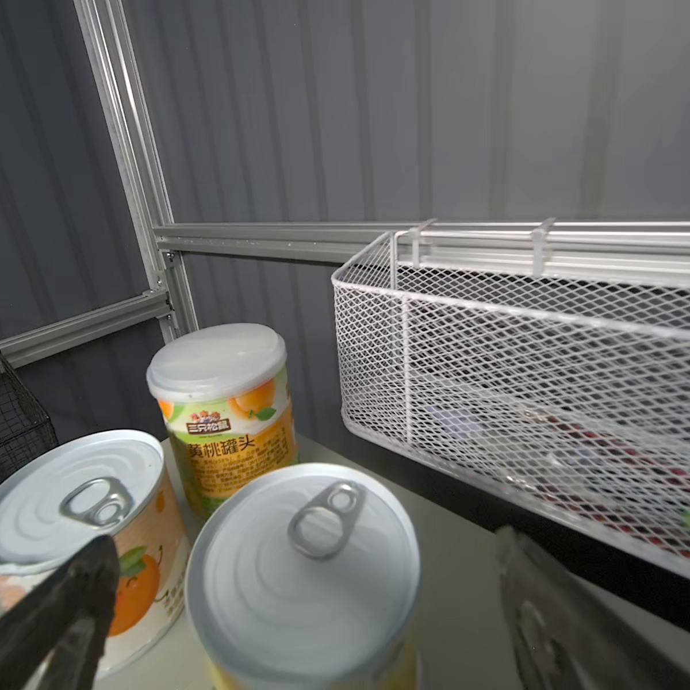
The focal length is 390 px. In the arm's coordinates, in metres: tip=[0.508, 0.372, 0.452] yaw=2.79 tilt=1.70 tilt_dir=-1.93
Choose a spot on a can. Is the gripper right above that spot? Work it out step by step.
Can: pixel (302, 581)
Spot straight below the gripper: (316, 638)
Error right in the image ~ -0.004 m
Error up in the image ~ 0.016 m
Image right, in the arm's axes = (cos(yaw), sin(yaw)) = (cos(2.79), sin(2.79)) = (-0.939, 0.344)
Image up, in the arm's axes = (-sin(yaw), cos(yaw)) = (-0.344, -0.939)
Move = error right * image right + error up * image up = -0.004 * (-0.939, 0.344) + 0.016 * (-0.344, -0.939) = (-0.002, -0.016) m
New position = tip + move = (0.508, 0.372) + (-0.002, -0.016) = (0.506, 0.356) m
Length of the move = sqrt((-0.002)**2 + (-0.016)**2) = 0.016 m
Lined up (within 0.02 m)? 0.016 < 0.02, so yes
